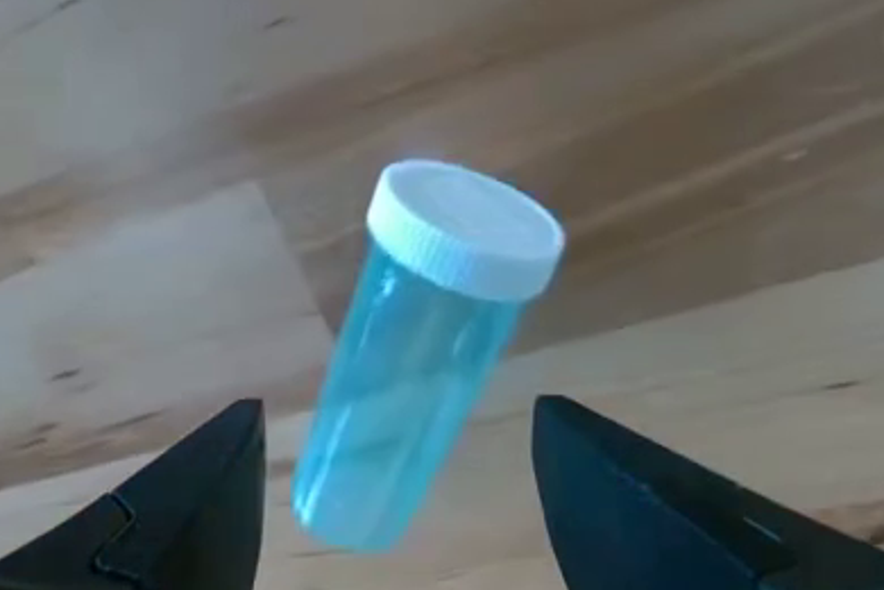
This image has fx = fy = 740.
* **lateral gap from the fingertips to the white cap:** right by 0.4 cm
* **the white cap z distance from camera:** 9.2 cm
* **the white cap vertical alignment error from the tool axis, hand camera:** up by 3.2 cm
